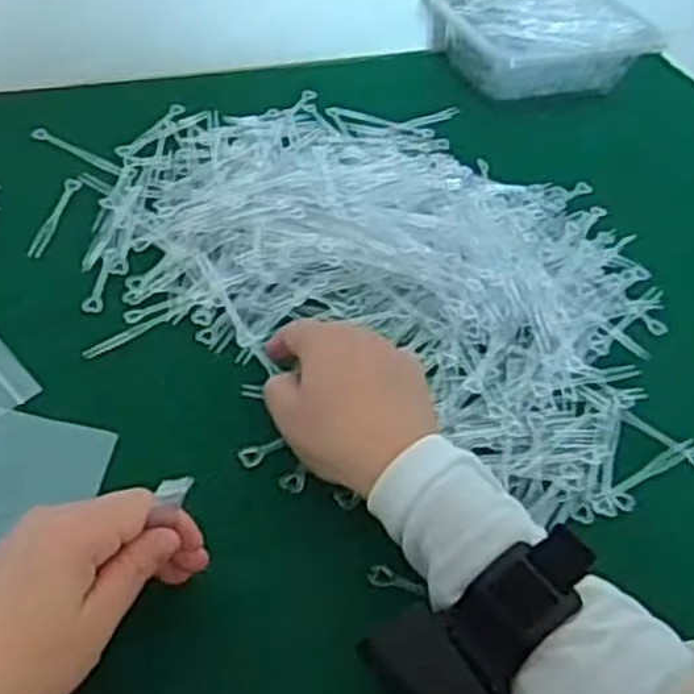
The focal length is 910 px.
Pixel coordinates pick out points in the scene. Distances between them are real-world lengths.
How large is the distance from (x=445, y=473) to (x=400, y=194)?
0.882 feet

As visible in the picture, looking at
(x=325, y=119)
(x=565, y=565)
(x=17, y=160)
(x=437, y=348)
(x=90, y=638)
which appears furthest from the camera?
(x=325, y=119)

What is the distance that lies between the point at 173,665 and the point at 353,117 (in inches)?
17.57

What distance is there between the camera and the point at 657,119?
90.3cm

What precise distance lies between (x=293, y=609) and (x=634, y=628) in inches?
7.10

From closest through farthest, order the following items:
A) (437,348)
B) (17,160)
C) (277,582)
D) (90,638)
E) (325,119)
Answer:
(90,638)
(277,582)
(437,348)
(17,160)
(325,119)

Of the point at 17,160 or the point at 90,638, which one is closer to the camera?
the point at 90,638

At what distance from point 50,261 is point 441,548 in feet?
1.027

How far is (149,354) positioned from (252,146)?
202 mm

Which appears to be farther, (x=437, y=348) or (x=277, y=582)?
(x=437, y=348)

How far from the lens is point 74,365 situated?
515mm

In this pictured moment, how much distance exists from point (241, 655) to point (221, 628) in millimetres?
17

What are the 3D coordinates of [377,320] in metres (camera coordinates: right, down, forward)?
(0.018, -0.017, 0.577)

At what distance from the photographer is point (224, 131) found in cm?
67.4

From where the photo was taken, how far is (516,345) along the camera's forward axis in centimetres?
57.6

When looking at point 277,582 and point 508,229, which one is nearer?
point 277,582

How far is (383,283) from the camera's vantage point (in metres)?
0.592

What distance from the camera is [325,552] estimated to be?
0.485 metres

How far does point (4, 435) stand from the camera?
466mm

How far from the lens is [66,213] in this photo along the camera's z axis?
59.8 centimetres

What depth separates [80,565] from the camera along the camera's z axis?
36.2 centimetres

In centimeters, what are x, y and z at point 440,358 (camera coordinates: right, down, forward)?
(5.5, 0.6, 55.5)

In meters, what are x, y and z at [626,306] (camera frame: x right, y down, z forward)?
(0.182, -0.028, 0.622)
